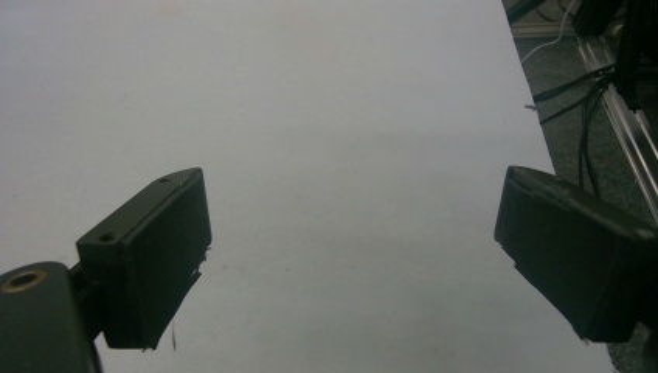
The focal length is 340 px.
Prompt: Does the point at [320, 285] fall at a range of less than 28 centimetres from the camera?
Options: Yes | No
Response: Yes

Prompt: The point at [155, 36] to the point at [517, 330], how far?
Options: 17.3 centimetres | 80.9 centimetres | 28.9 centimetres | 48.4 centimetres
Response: 28.9 centimetres

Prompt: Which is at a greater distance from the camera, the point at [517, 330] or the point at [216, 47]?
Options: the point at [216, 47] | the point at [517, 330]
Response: the point at [216, 47]

